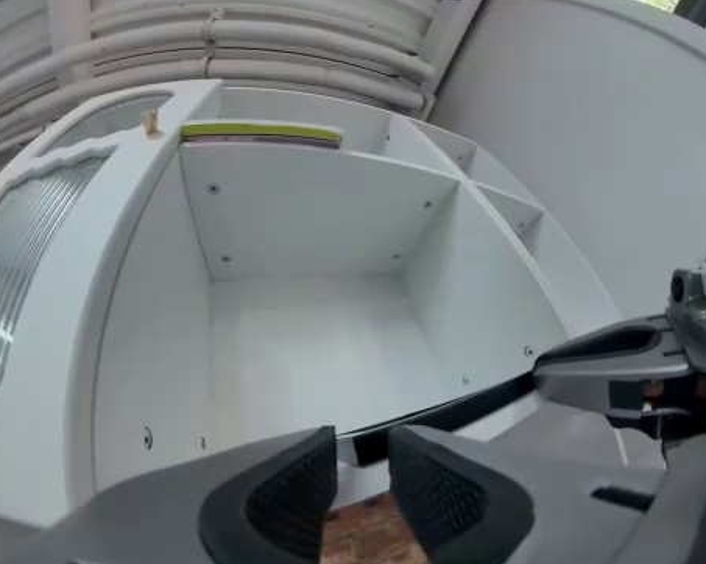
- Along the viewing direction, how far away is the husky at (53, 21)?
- no husky visible
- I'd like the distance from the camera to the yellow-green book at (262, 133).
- 25.3 centimeters
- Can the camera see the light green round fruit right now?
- no
